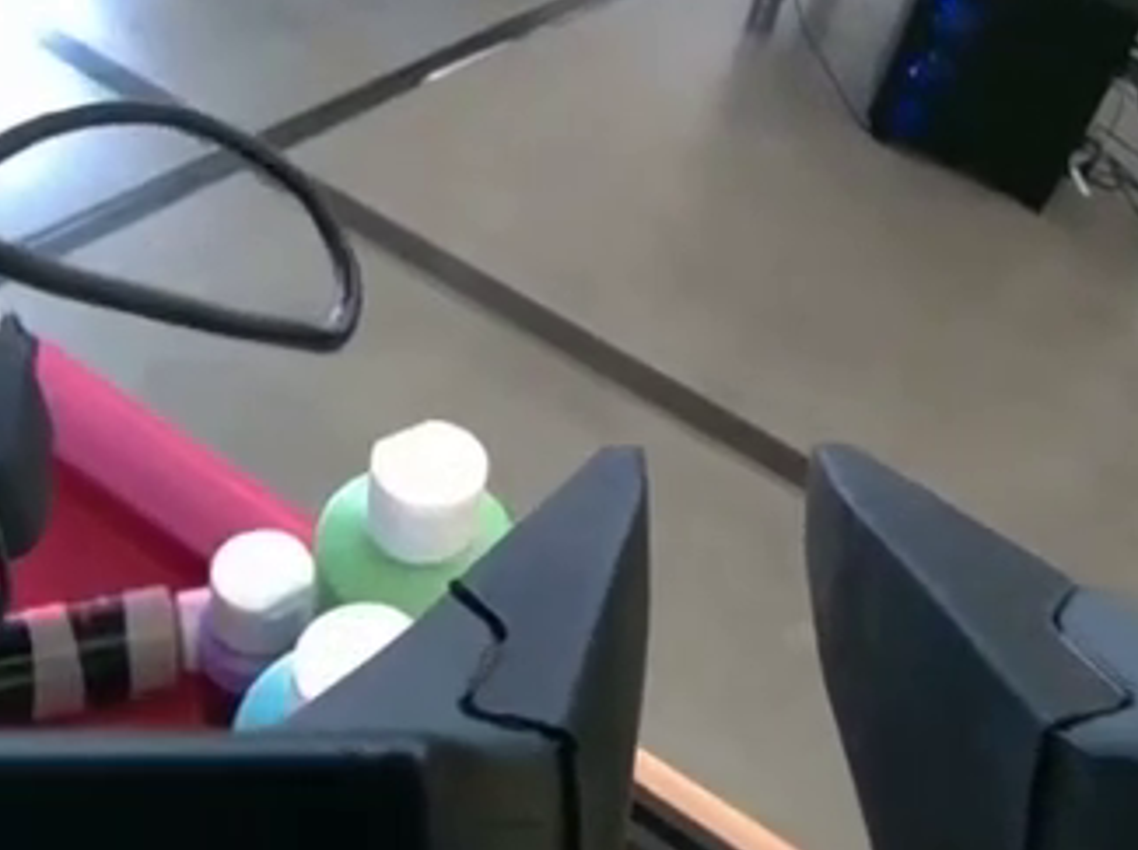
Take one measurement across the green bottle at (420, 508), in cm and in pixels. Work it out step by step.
Actual size ≈ 5.4 cm
Edge pixels: (323, 606), (482, 448)
Apparent size = √((482 − 323)² + (606 − 448)²) = 224 px
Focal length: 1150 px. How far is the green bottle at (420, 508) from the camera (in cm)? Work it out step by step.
Distance from the camera = focal length × actual size ÷ apparent size = 1150 × 5.4 ÷ 224 = 27.7 cm
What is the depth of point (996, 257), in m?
2.417
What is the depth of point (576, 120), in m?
2.455
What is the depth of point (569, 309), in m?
1.962
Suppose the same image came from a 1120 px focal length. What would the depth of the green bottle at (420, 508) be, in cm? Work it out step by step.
Distance from the camera = focal length × actual size ÷ apparent size = 1120 × 5.4 ÷ 224 = 27.0 cm
